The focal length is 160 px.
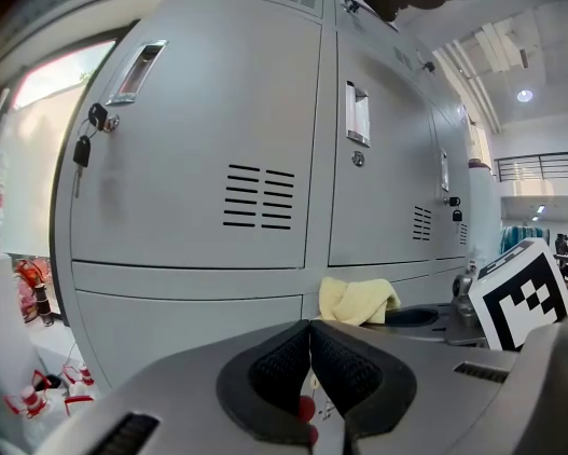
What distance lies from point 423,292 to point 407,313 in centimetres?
17.8

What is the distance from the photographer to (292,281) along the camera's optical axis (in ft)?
0.535

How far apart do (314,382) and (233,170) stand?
0.287 metres

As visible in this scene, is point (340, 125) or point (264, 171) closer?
point (264, 171)

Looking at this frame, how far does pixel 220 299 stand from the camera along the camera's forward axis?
0.143 meters

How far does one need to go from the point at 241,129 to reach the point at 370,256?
210 millimetres

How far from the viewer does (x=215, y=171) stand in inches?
5.61

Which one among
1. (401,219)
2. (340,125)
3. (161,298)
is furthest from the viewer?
(401,219)

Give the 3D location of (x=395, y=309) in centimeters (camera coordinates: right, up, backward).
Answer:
(13.1, -9.8, -15.2)

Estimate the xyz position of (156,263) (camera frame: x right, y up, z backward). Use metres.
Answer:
(-0.115, -0.030, -0.127)

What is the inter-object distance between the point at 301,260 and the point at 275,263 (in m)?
0.028

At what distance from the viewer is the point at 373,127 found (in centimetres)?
19.6

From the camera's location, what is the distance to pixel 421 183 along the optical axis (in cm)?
23.1

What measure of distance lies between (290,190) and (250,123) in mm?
79

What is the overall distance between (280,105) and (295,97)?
0.078 feet

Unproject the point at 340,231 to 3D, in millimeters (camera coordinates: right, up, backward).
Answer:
(64, -4, -180)

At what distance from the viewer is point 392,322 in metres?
0.139

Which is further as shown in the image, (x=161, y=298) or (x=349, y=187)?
(x=349, y=187)

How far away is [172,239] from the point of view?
0.132 m

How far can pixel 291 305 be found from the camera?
16.3 cm

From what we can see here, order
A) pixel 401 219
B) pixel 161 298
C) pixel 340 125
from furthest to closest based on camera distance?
pixel 401 219 > pixel 340 125 > pixel 161 298

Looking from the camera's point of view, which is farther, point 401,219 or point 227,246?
point 401,219

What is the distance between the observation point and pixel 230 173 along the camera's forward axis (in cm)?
14.6
